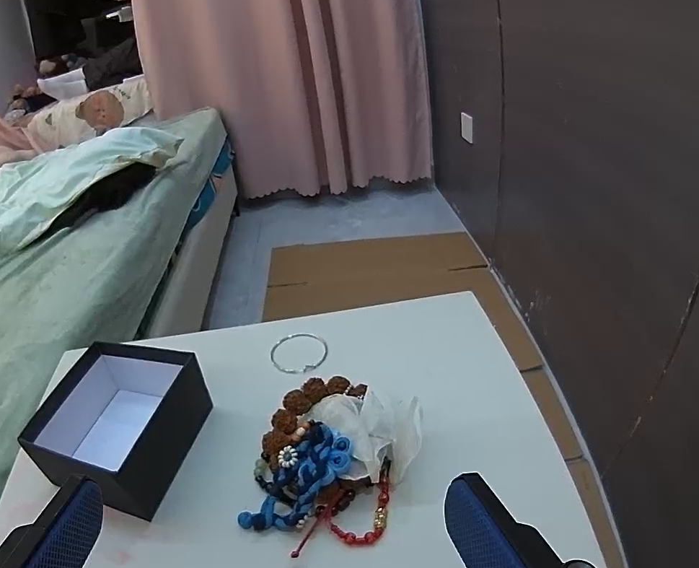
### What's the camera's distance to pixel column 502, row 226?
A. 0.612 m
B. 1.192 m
B

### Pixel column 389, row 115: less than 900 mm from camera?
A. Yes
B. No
B

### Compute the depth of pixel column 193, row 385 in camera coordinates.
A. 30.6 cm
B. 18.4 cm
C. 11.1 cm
A

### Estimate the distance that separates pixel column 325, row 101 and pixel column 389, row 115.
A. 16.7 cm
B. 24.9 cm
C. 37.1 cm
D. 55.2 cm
B

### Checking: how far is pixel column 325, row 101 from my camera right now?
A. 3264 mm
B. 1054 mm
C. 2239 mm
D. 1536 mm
D

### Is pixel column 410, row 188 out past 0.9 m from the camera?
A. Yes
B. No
A

